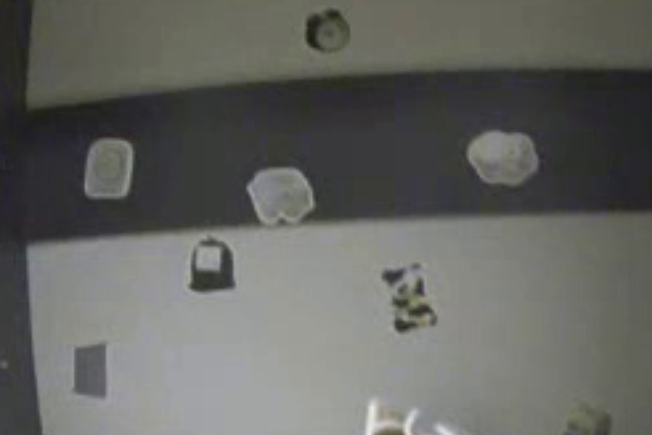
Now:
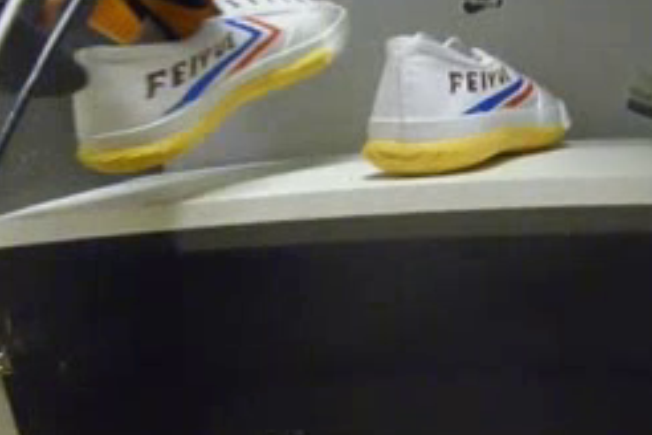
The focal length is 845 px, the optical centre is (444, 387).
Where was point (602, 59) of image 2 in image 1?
[540, 392]
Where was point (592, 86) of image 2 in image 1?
[529, 423]
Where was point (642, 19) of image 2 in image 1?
[585, 346]
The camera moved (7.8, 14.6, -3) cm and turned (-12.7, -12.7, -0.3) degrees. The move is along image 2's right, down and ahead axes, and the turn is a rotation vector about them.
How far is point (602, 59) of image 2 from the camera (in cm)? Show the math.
Same point in image 1: (540, 392)
Lens distortion: too large to triangulate
Depth ≈ 57.9 cm
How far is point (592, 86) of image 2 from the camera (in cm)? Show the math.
Same point in image 1: (529, 423)
Lens distortion: too large to triangulate
Depth ≈ 58.9 cm
